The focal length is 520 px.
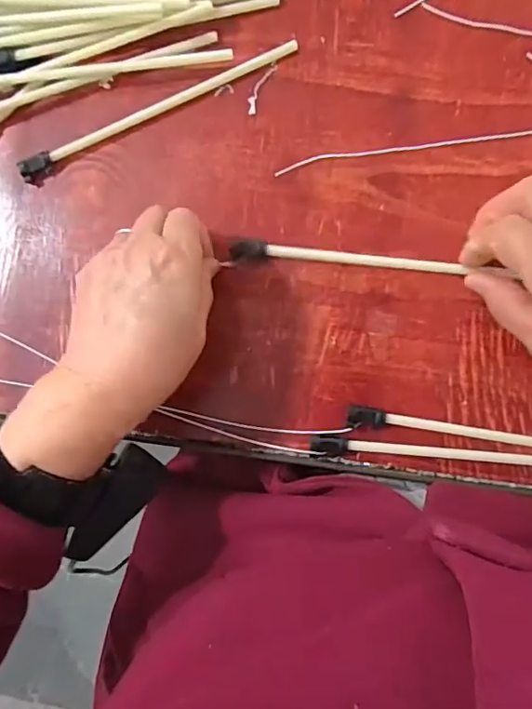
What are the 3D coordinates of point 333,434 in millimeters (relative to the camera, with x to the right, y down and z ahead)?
(42, 50, 320)

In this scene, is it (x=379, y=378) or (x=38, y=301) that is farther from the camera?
(x=38, y=301)

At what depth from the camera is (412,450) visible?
1.048 ft

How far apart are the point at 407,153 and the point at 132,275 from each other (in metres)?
0.19

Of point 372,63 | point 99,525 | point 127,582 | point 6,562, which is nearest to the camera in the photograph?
point 6,562

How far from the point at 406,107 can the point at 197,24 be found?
0.15 m

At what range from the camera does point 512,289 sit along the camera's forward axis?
0.929 feet

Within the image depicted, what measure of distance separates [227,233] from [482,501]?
0.22m

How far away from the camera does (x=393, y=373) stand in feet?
1.06

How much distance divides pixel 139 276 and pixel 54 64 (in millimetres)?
192

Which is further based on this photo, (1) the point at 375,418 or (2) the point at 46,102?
(2) the point at 46,102

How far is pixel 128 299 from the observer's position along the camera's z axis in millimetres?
269

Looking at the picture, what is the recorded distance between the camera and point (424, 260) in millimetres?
321

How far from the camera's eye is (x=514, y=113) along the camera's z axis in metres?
0.32

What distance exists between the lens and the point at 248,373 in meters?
0.34

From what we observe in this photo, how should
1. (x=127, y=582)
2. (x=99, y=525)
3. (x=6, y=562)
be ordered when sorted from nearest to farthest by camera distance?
(x=6, y=562), (x=99, y=525), (x=127, y=582)

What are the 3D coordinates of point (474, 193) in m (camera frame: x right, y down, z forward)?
(0.129, -0.100, 0.319)

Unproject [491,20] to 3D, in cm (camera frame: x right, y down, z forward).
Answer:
(14.0, -20.6, 31.9)

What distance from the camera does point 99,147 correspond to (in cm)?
34.8

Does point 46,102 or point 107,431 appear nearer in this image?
point 107,431

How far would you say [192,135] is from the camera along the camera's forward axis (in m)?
0.34

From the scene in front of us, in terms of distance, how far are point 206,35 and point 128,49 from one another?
5.4 centimetres

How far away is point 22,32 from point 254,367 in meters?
0.27
